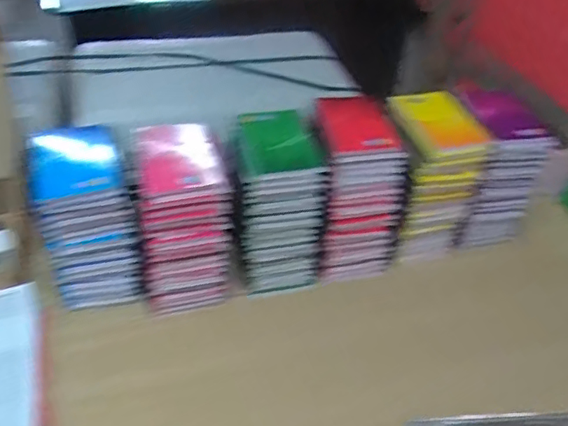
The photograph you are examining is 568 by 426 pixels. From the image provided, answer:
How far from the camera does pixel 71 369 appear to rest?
77.1 cm

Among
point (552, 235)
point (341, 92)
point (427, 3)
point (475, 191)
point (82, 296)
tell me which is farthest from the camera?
point (427, 3)

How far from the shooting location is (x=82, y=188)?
0.63 metres

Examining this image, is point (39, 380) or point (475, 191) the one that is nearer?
point (39, 380)

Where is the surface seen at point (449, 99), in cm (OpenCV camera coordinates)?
(23.4, -16.0, 79.2)

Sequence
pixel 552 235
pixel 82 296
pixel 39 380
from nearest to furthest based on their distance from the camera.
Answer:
pixel 39 380 → pixel 82 296 → pixel 552 235

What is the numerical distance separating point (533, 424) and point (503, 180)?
1.063 ft

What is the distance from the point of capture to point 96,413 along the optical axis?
0.77 meters

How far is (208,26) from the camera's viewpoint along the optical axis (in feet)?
7.52

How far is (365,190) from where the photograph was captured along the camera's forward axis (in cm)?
73.3

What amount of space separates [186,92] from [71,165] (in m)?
0.44

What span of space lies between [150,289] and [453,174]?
42.7 centimetres

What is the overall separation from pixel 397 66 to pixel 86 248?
2.13 m

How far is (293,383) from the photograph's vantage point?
80.9cm

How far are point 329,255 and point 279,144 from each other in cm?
17.6

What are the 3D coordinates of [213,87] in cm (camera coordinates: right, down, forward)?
(-13.3, -23.4, 105.1)

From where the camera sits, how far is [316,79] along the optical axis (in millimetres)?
1023

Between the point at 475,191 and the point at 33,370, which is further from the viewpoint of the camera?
the point at 475,191

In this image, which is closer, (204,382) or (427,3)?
(204,382)

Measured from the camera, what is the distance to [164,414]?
79.5cm

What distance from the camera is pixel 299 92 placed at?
3.315ft

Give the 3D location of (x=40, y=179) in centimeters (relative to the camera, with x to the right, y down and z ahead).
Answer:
(-26.9, -3.7, 62.1)

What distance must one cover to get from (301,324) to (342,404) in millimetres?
128
